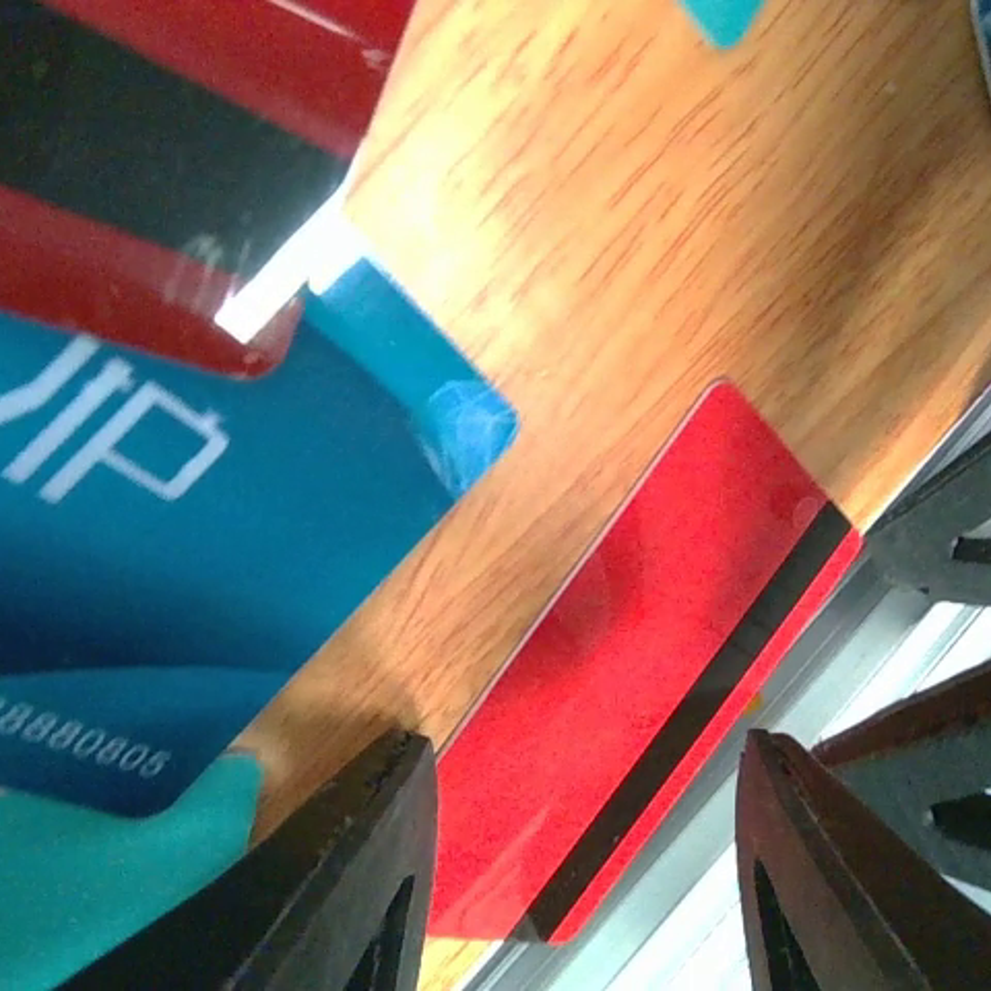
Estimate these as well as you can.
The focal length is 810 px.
**Is this statement false or true: the blue card at pixel [153, 527] is not to the left of the red card at pixel [717, 562]?**
false

**Would shifting the red card at pixel [717, 562] a little to the right in the picture bring it closer to the blue card at pixel [153, 527] there?**
no

